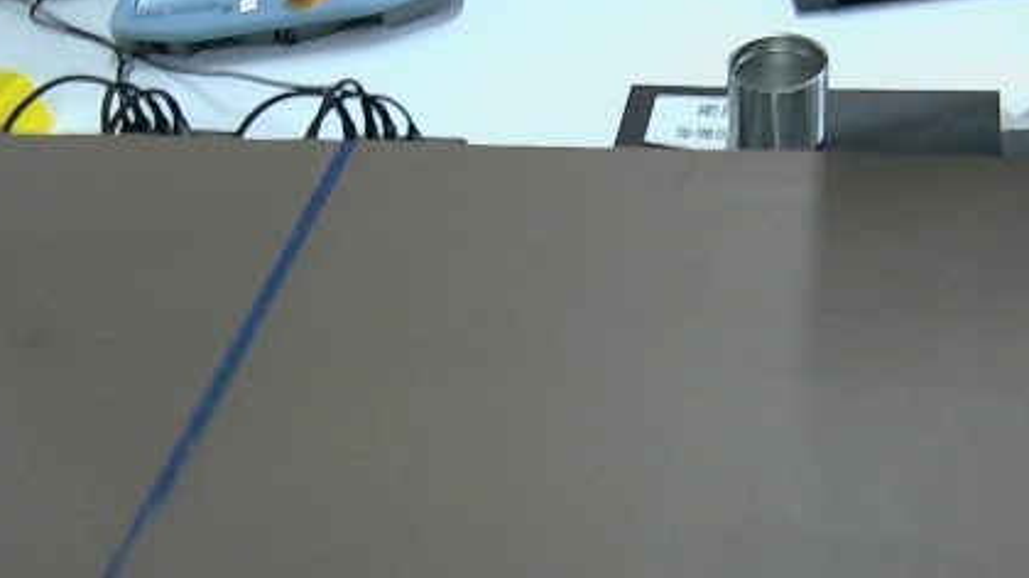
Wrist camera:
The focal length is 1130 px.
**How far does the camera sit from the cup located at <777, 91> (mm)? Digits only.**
619

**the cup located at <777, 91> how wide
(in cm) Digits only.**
5.4

